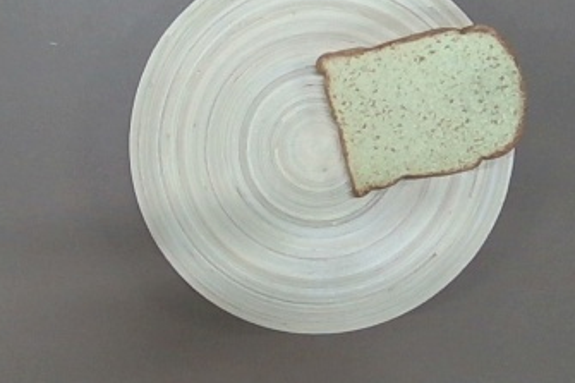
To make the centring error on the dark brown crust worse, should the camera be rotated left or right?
Left.

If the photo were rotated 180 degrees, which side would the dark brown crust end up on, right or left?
Left.

